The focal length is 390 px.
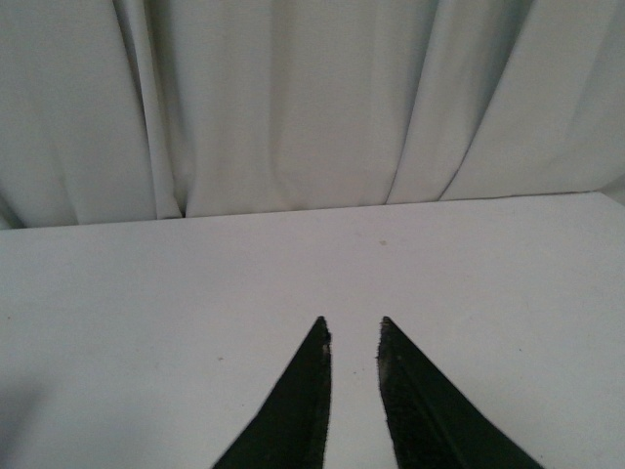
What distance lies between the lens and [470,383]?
0.320 meters

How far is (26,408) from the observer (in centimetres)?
29.1

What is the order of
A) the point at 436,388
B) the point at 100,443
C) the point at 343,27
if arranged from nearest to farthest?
the point at 436,388 < the point at 100,443 < the point at 343,27

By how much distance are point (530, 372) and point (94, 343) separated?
15.14 inches

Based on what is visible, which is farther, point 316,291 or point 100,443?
point 316,291

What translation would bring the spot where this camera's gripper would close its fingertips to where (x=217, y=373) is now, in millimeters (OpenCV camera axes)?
(-88, 90, 222)

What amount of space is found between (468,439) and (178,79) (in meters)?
0.439

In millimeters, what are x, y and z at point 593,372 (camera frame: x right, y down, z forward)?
(242, 115, 332)

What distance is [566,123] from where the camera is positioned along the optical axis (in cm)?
50.8

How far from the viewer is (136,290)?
0.408 m

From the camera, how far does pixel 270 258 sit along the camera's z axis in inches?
18.04

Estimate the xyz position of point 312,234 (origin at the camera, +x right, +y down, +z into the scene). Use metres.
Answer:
(-0.001, -0.005, 0.503)

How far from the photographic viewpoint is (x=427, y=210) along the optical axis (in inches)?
22.26

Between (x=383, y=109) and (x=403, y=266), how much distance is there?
0.191 meters

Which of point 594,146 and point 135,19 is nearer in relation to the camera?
point 135,19

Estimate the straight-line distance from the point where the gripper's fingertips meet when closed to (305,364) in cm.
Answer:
2.4

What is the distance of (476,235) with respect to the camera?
0.507 meters

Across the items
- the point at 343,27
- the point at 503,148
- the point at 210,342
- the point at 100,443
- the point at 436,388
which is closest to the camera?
the point at 436,388

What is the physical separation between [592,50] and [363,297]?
1.275ft

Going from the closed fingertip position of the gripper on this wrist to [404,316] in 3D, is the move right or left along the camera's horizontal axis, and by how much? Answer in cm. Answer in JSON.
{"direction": "right", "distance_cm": 8.3}

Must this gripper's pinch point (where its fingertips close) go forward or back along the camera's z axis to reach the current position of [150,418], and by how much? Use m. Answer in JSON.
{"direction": "forward", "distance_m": 0.187}

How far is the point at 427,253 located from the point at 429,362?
41.0 cm

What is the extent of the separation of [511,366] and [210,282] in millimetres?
303

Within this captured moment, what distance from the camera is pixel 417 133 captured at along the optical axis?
1.592 ft

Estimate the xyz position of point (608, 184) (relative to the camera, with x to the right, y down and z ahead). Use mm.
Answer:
(474, -88, 617)

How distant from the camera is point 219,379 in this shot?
317 mm

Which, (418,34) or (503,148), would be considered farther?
(503,148)
